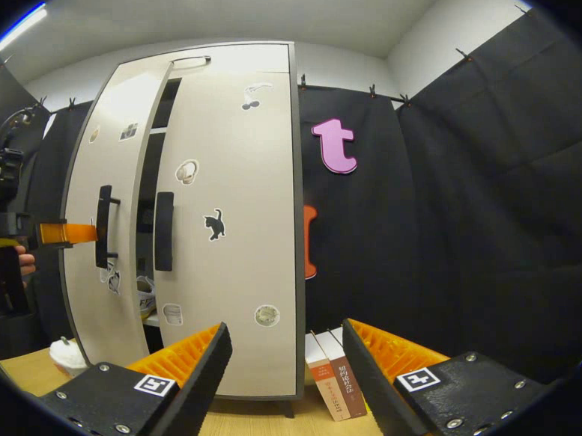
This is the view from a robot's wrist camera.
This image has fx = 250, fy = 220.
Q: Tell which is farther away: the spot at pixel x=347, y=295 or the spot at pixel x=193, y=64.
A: spot at pixel x=347, y=295
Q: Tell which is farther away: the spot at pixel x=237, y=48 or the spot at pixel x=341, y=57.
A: spot at pixel x=341, y=57
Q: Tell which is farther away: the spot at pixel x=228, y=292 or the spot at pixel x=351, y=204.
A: spot at pixel x=351, y=204
